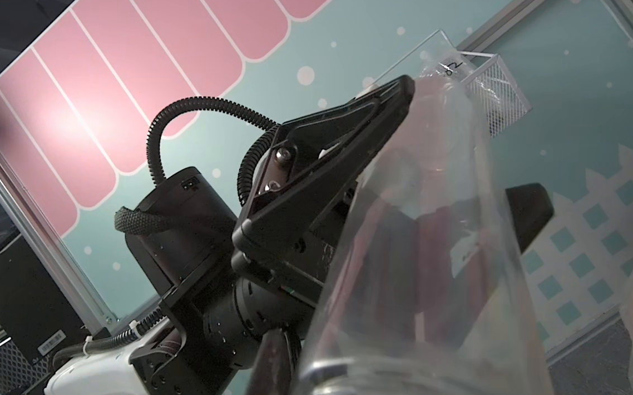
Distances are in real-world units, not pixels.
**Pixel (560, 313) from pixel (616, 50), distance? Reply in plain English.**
They're about 40.8 cm apart.

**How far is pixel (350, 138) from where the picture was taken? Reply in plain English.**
Pixel (350, 138) sits about 15.0 cm away.

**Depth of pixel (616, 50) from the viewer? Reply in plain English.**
58.2 cm.

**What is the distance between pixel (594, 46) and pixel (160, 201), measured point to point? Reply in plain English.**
68.1 cm

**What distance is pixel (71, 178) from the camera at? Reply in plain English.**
Depth: 69.9 cm.

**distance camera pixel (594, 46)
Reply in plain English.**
Somewhere near 58.3 cm.

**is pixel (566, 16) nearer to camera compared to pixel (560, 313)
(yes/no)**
Yes

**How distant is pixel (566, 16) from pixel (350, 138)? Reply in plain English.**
approx 62.6 cm

